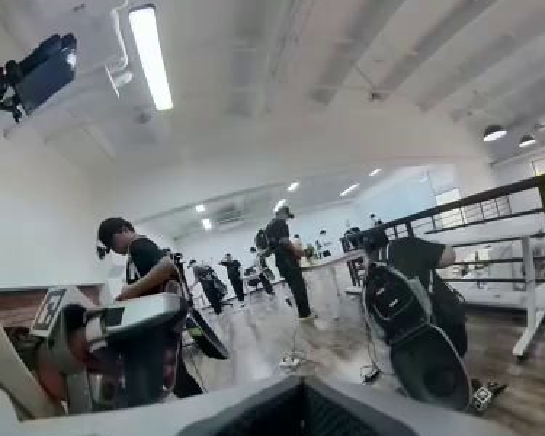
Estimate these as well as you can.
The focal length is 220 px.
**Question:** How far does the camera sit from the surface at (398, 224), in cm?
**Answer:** It's about 240.2 cm away.

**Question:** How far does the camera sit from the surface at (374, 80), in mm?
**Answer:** Looks like 3267 mm.

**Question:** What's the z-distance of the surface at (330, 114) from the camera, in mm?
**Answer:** 4010 mm, roughly.

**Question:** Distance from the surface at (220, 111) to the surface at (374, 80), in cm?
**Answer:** That's roughly 251.7 cm.

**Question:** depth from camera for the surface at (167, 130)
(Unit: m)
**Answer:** Roughly 3.229 m.

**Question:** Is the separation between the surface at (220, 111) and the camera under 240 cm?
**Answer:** no

